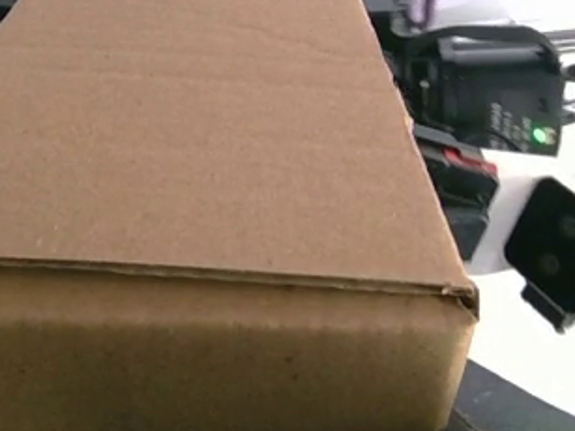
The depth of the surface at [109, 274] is 6.7 centimeters.
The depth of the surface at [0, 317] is 6.3 centimeters.
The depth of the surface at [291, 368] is 6.8 centimeters.
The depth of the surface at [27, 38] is 10.6 centimeters.
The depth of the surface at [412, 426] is 7.5 centimeters.
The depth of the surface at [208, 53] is 10.6 centimeters.
